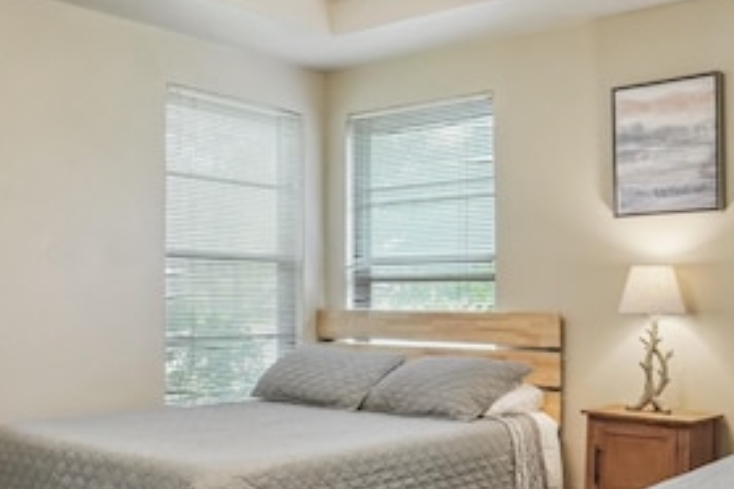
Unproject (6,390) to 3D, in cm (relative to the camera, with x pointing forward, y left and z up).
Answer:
(359, 145, -59)

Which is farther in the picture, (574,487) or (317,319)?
(317,319)

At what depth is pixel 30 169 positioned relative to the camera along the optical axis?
3.72 metres

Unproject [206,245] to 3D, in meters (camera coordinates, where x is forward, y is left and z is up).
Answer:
(4.44, 0.79, -0.01)

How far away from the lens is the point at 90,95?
395cm

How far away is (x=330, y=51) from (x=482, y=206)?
110cm

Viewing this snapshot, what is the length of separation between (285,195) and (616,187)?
175 cm

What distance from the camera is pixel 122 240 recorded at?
13.2 ft

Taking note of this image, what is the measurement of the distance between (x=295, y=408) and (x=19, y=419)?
1173 mm

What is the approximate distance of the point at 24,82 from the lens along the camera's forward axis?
3.72 m

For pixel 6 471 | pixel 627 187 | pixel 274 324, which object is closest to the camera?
pixel 6 471

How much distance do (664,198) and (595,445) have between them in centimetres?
108

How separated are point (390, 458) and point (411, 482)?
0.13m

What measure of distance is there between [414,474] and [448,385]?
70 centimetres

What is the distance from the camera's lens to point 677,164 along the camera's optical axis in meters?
3.86

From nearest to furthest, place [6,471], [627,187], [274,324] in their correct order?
1. [6,471]
2. [627,187]
3. [274,324]

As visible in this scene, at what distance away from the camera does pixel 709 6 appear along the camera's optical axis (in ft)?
12.6

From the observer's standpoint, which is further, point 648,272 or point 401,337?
point 401,337

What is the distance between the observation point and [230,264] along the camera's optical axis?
4545 mm

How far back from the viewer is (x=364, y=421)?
3632 millimetres

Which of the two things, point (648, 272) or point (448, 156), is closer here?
point (648, 272)

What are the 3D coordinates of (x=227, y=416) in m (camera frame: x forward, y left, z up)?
(3.75, 0.58, -0.72)

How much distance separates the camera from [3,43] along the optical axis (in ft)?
12.0
